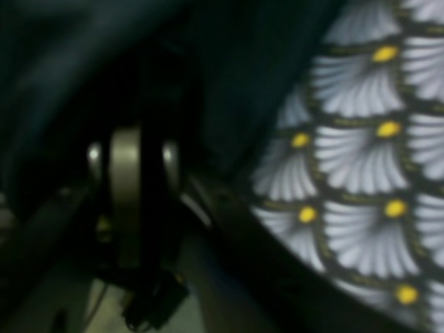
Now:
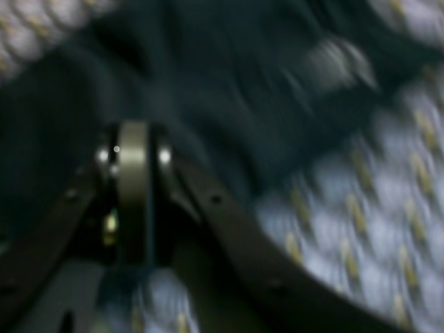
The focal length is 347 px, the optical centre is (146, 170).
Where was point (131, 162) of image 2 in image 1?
moved
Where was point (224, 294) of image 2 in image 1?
on the gripper
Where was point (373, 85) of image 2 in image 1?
out of view
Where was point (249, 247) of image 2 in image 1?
on the gripper
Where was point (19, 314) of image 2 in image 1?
on the gripper
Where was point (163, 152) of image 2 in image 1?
on the gripper
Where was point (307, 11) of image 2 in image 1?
out of view
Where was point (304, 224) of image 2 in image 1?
out of view
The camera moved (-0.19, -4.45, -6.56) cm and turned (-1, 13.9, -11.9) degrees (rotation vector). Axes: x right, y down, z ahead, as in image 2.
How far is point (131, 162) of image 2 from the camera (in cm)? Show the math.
In image 1: it moved, so can't triangulate
Estimated depth ≈ 9.4 cm
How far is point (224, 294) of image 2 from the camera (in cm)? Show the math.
In image 1: it moves with the camera, so can't triangulate
Estimated depth ≈ 6.7 cm
